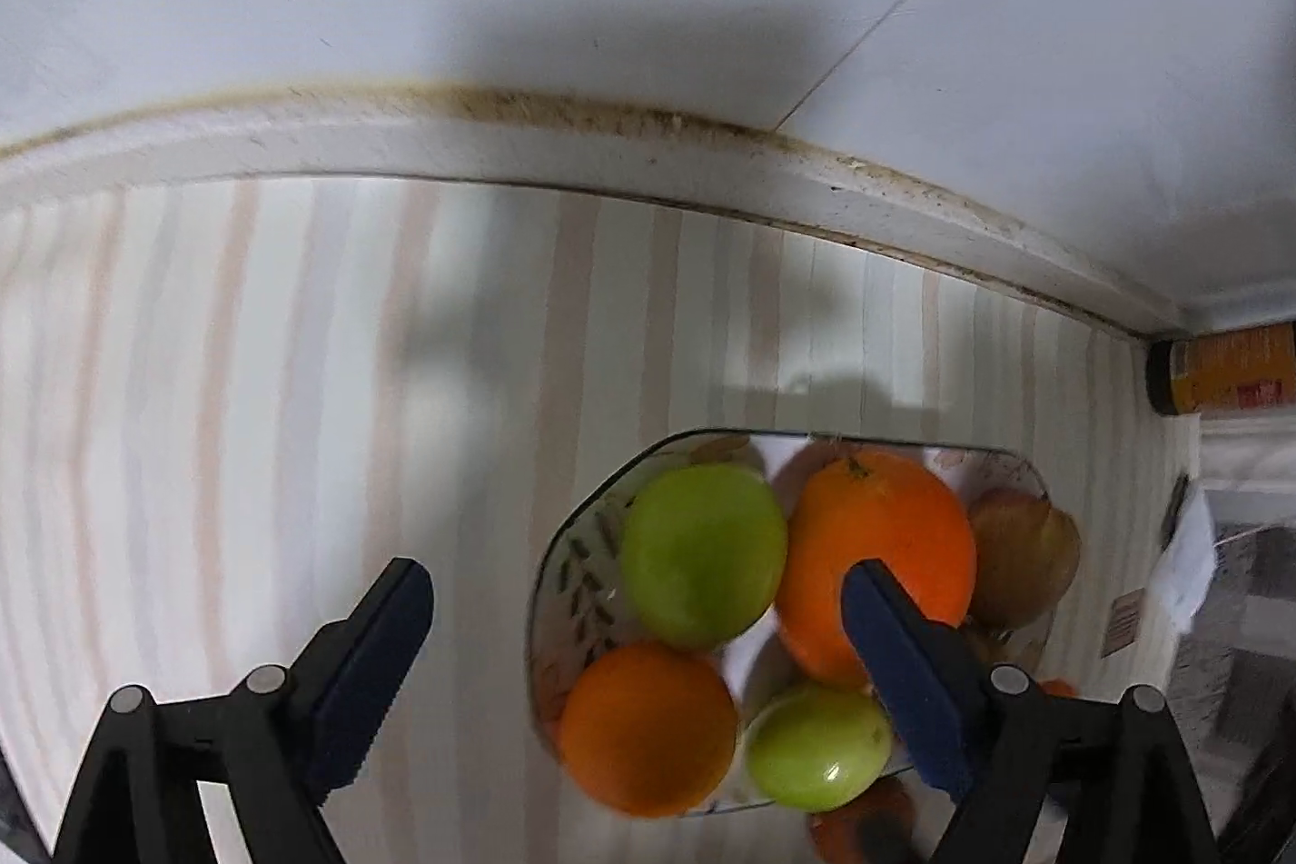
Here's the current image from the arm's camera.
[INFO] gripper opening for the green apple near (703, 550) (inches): 2.0
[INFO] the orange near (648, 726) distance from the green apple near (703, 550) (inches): 2.1
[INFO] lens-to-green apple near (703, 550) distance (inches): 6.0
